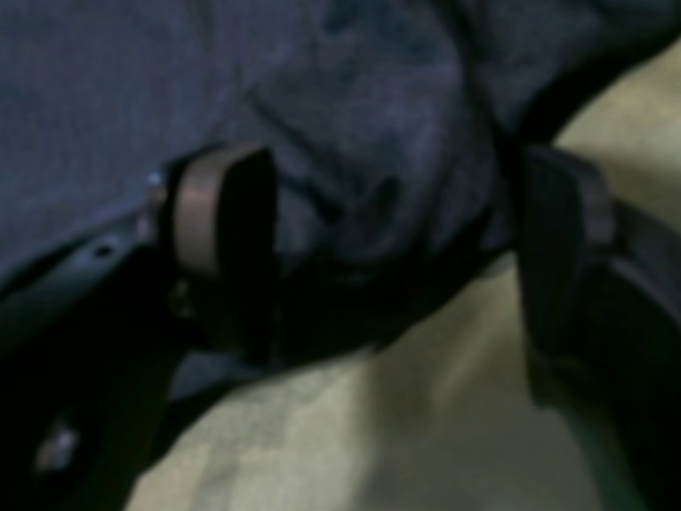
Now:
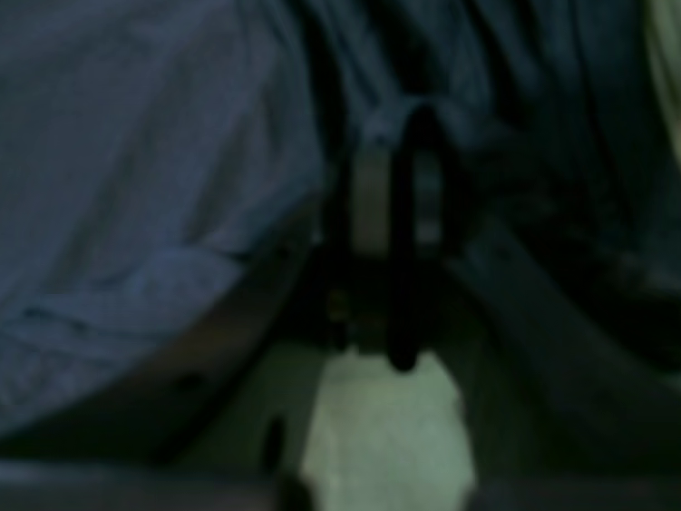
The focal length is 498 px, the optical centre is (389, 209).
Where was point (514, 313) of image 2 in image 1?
on the gripper
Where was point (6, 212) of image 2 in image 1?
out of view
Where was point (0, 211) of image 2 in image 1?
out of view
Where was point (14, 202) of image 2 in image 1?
out of view
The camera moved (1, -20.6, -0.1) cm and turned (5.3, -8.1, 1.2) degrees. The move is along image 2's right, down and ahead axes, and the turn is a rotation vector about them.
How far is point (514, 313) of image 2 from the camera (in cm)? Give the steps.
Match in image 1: it moves with the camera, so can't triangulate
Depth ≈ 6.8 cm
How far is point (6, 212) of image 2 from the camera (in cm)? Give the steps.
Match in image 1: out of view, so can't triangulate
Depth ≈ 25.4 cm
